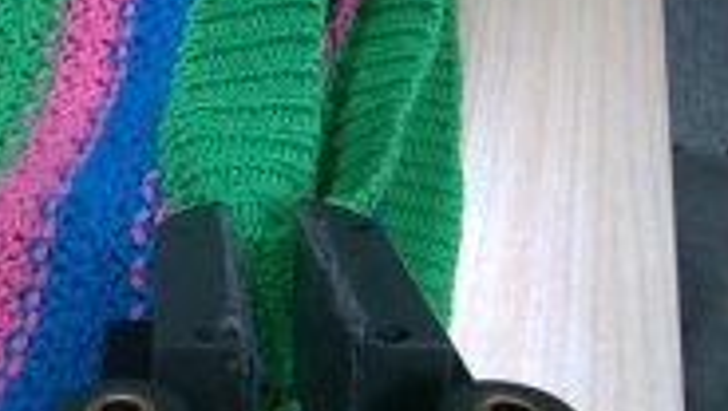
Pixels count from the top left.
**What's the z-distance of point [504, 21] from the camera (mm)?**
It's roughly 219 mm from the lens.

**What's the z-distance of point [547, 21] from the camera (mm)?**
It's roughly 223 mm from the lens.

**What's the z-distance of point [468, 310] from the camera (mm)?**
It's roughly 174 mm from the lens.

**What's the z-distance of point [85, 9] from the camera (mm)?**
It's roughly 144 mm from the lens.

